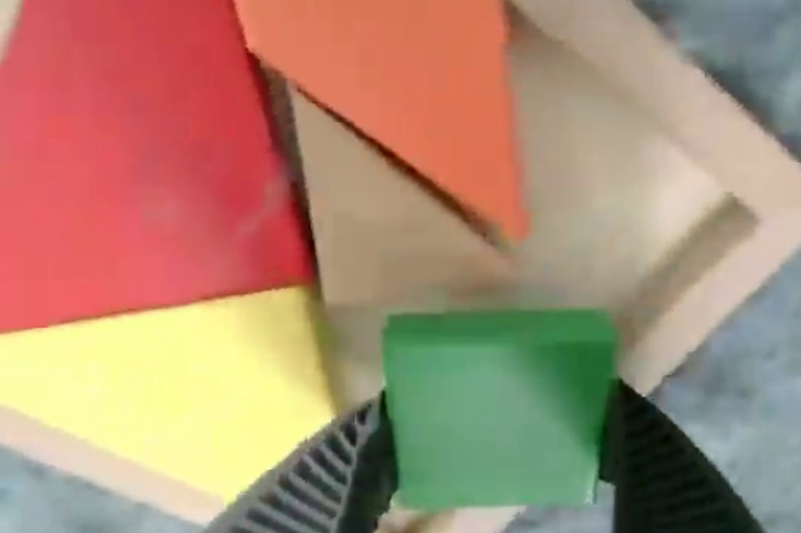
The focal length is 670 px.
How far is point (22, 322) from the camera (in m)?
0.108
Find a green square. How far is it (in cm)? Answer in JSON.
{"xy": [497, 393], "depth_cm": 11.2}
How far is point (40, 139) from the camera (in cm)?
9.2
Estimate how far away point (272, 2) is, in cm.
8.5
